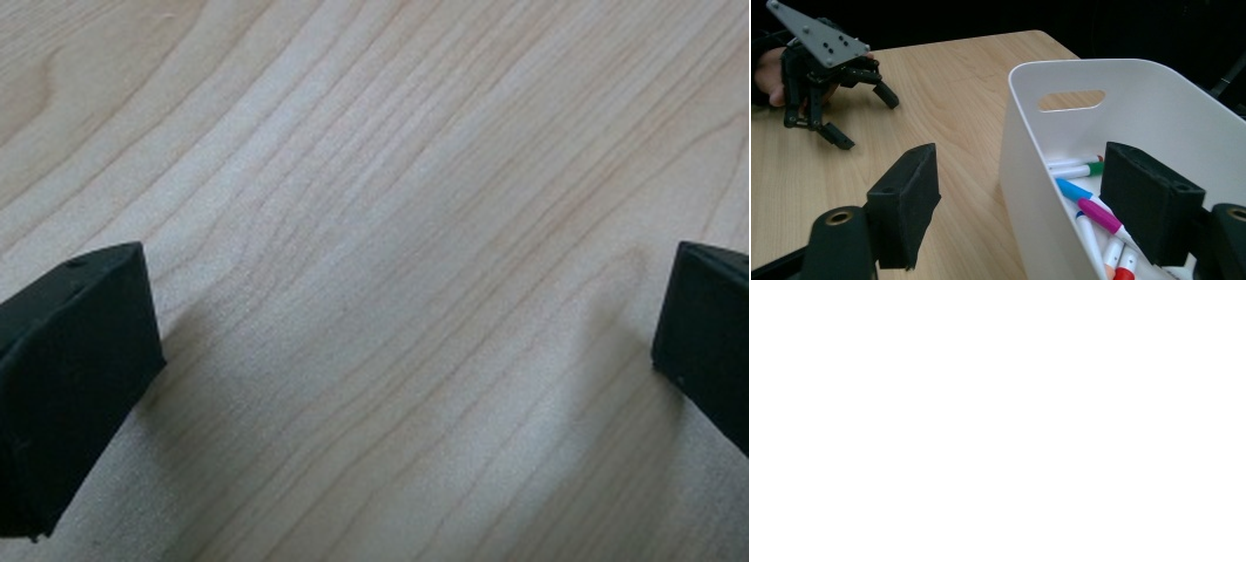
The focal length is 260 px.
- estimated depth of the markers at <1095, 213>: 11 inches.
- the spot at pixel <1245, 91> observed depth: 62 inches.
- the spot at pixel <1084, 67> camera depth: 10 inches.
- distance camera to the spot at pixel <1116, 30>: 57 inches.
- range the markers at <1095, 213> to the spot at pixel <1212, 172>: 4 inches.
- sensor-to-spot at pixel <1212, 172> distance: 9 inches.
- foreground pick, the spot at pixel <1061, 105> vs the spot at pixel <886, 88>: The spot at pixel <886, 88>.
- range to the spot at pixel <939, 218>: 11 inches.
